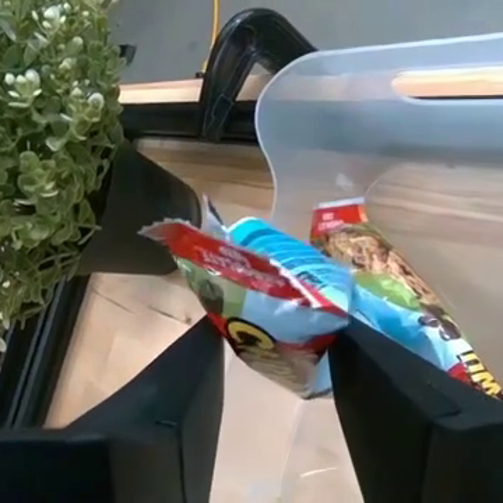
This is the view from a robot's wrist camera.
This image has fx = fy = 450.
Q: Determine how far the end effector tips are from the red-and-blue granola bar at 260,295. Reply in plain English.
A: Measured at the fingertips, my distance to the red-and-blue granola bar at 260,295 is 0.027 m.
